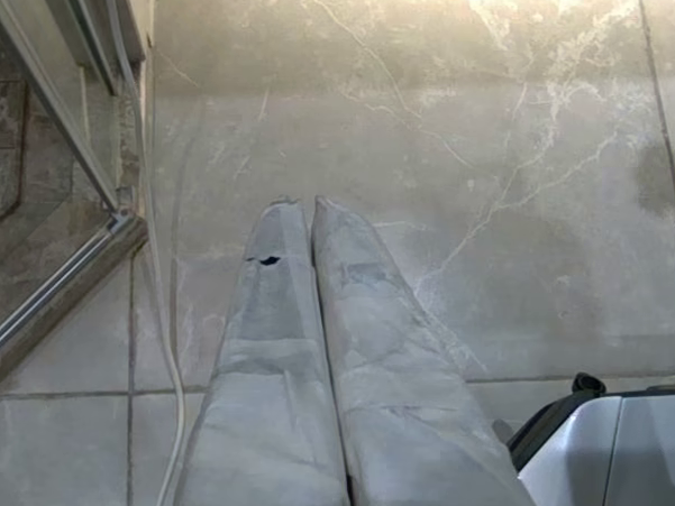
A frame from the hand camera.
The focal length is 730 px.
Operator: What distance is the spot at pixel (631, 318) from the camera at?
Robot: 31.3in
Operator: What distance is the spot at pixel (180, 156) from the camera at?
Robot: 31.2in
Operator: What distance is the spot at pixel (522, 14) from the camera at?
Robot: 34.6in
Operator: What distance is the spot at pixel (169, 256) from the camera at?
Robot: 30.0in
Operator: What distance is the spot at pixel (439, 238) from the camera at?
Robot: 31.4in
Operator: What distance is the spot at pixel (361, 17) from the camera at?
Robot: 33.8in
